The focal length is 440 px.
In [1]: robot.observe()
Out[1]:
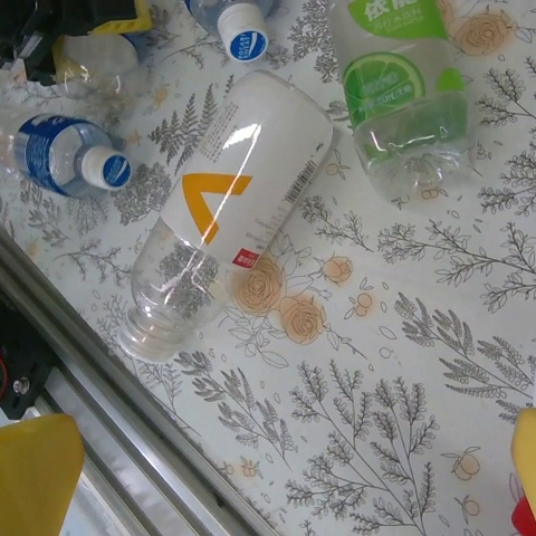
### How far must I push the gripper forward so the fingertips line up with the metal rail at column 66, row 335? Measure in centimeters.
24.5 cm

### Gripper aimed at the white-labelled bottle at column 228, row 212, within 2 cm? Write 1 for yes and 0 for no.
0

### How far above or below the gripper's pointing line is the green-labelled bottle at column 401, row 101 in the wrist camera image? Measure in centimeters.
Up 5.6 cm

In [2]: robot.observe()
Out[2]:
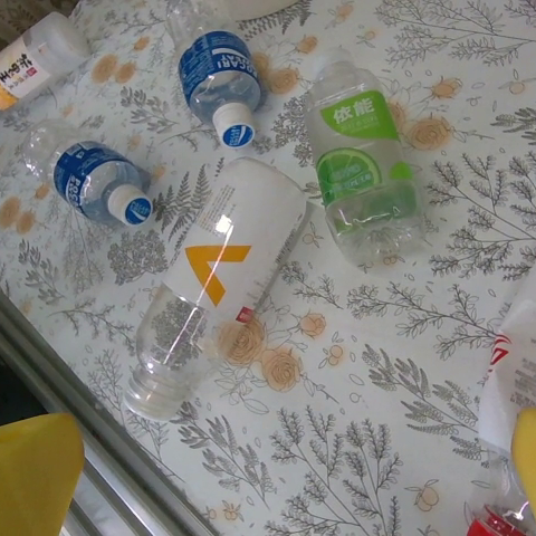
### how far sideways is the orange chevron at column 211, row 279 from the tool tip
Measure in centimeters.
Left 5.1 cm

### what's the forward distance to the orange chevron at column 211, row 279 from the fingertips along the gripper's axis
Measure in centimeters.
17.9 cm

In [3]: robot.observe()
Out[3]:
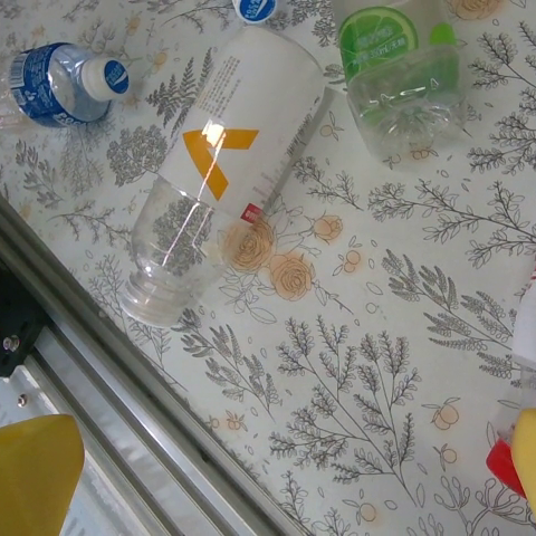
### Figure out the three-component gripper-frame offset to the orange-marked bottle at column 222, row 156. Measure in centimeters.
Left 3.8 cm, up 2.6 cm, forward 17.3 cm

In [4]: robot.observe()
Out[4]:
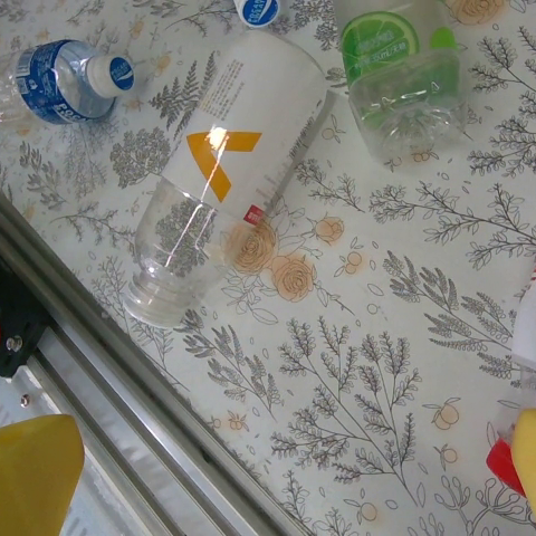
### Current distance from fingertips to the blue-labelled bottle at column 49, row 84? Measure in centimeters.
35.9 cm

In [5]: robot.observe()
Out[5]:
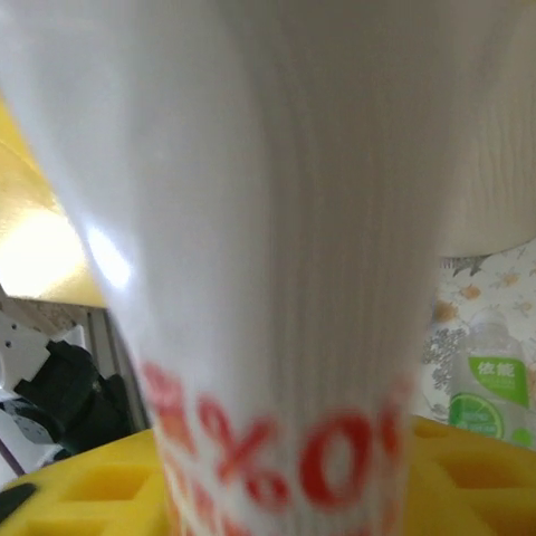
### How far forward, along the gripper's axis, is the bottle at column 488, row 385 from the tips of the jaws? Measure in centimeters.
19.2 cm

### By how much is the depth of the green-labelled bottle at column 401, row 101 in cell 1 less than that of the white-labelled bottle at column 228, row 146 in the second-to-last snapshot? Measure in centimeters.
3.5 cm

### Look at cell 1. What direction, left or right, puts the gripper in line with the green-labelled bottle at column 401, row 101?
Right

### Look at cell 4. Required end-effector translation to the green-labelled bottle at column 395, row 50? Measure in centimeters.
Right 5.1 cm, up 7.8 cm, forward 16.9 cm

